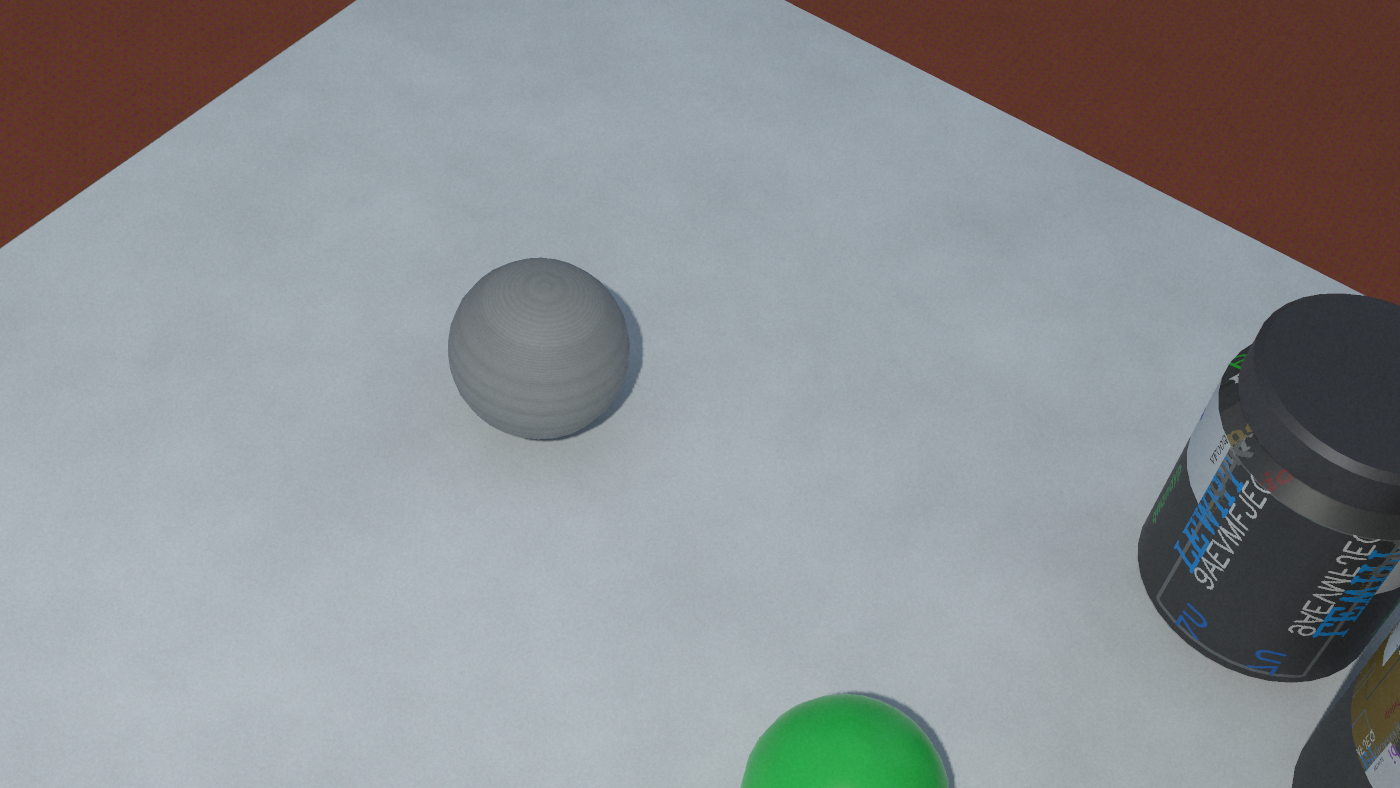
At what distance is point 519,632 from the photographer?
1.593 ft

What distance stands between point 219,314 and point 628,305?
0.125 meters

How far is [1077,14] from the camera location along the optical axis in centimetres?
174.4

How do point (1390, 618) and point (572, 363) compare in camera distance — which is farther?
point (1390, 618)

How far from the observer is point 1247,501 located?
46.1 centimetres

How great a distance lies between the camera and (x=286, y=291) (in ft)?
1.818

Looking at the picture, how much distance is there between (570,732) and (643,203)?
0.201 meters

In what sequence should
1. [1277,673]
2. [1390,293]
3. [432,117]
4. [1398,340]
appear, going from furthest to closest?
1. [1390,293]
2. [432,117]
3. [1277,673]
4. [1398,340]

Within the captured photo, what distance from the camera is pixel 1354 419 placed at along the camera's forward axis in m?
0.446

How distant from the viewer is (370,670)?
472 mm

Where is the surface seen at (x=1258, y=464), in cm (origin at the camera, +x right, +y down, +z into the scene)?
(14.2, 1.8, 45.6)

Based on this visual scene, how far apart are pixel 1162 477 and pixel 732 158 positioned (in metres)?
0.182

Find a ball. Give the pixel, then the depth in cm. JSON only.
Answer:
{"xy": [538, 348], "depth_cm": 49.1}

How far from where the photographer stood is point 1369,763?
442 millimetres

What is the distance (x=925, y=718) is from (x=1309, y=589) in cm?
10.6

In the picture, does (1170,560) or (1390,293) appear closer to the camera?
(1170,560)

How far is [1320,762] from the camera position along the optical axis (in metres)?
0.468

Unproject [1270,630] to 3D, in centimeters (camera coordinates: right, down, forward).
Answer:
(15.3, 6.4, 48.3)
